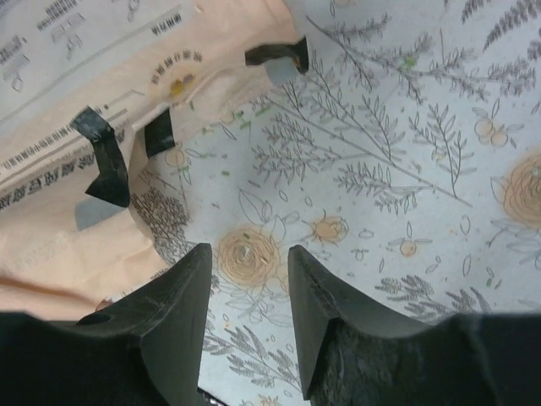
[request] Estimate how far the bag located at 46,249 sits to the left or right of the gripper tips. Measure in millimeters. A rough figure will do.
[reply] 121 left
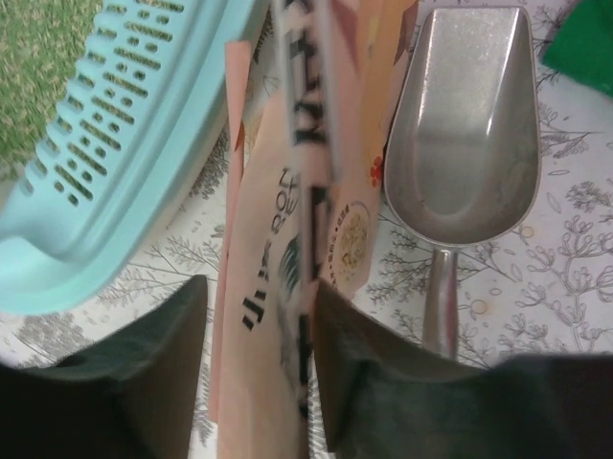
[request] Estimate how far the cloth located at 603,50 sits to the left or right of the gripper tips. Measure in millimeters. A rough figure will do.
[reply] 195 right
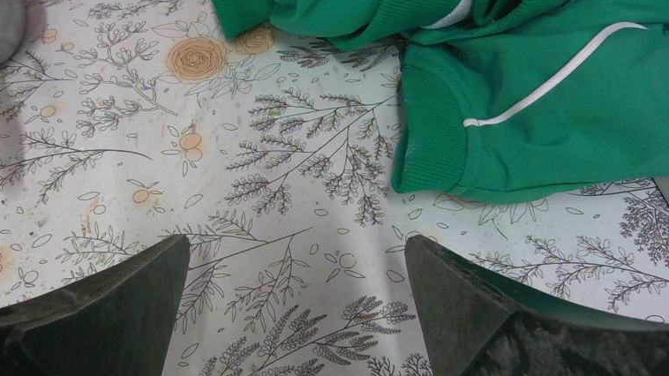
[request] Estimate how far the green garment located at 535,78 sits to the left or right of the gripper tips. Measure in millimeters. A rough figure will do.
[reply] 110 right
